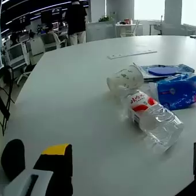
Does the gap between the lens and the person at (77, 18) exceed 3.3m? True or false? False.
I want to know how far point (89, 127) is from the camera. Approximately 25.9cm.
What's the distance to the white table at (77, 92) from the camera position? About 38.0cm.
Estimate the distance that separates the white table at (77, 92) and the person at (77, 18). Close to 252.7cm.
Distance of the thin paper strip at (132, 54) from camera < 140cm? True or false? True.
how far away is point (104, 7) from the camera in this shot Maybe 468.2cm.
